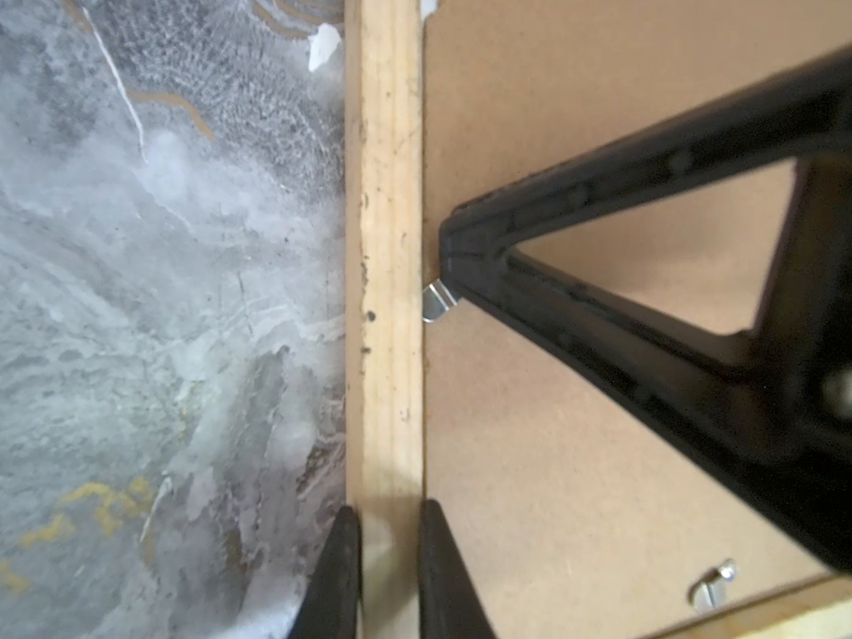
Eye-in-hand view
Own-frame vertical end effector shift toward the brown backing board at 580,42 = Up.
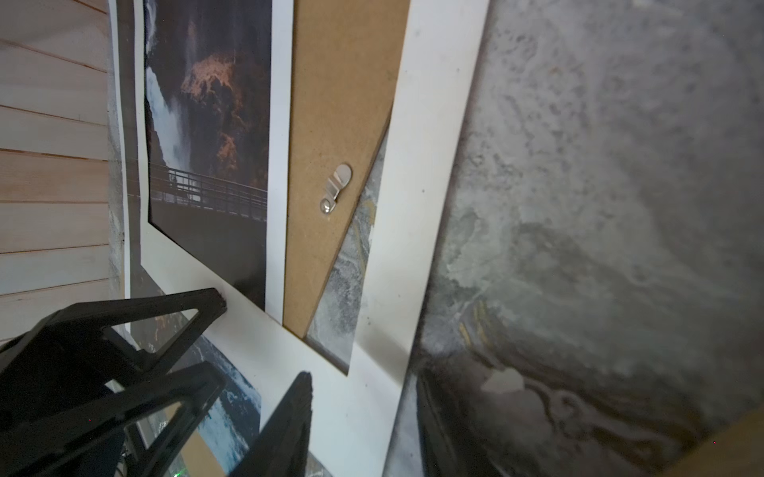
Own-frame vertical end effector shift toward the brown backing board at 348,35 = Up.
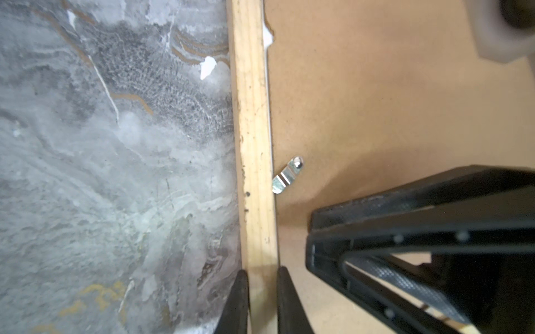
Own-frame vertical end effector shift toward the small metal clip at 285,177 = Up.
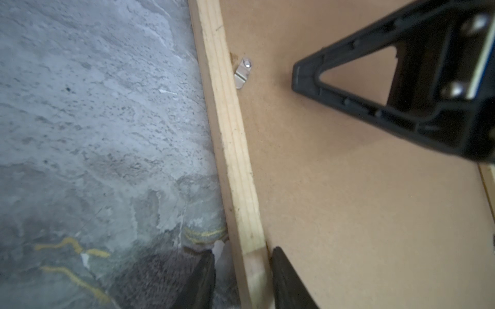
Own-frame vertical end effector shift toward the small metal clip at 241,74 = Up.
